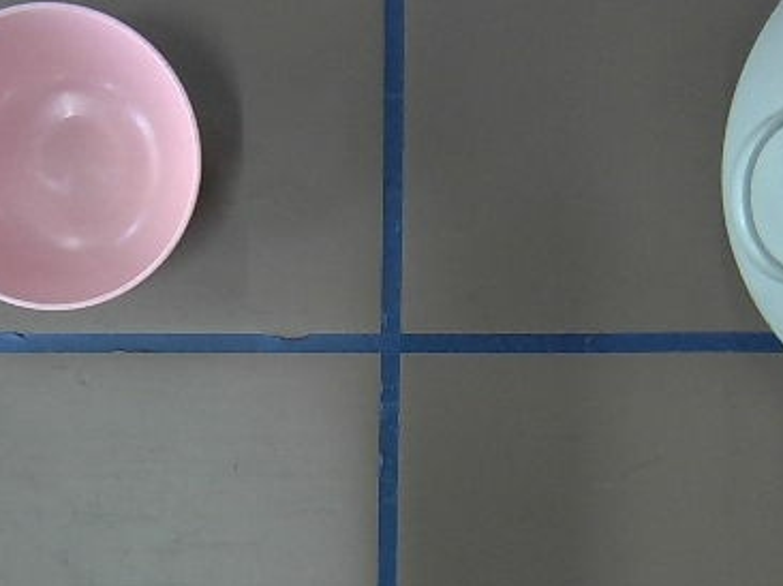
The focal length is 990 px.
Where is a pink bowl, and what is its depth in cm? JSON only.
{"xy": [50, 144], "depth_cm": 48.3}
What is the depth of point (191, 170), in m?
0.444
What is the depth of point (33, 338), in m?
0.505
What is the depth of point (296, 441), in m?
0.507
